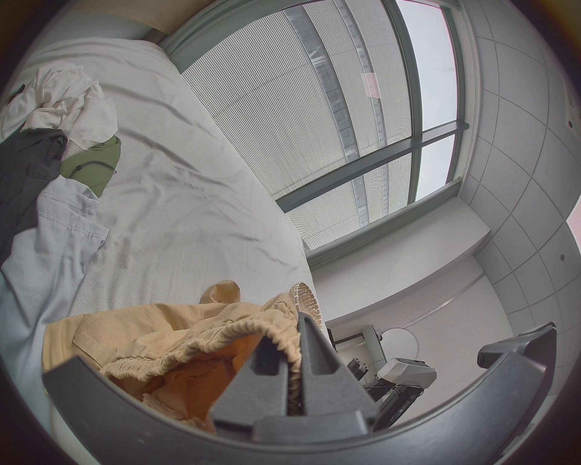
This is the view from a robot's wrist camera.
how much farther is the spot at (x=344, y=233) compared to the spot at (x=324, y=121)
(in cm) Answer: about 92cm
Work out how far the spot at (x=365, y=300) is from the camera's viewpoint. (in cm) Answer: about 173cm
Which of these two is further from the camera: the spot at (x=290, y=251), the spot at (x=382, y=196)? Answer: the spot at (x=382, y=196)
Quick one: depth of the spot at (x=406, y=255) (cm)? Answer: about 175cm
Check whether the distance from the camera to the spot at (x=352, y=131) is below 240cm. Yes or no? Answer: yes
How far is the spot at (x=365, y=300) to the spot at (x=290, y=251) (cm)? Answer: about 133cm
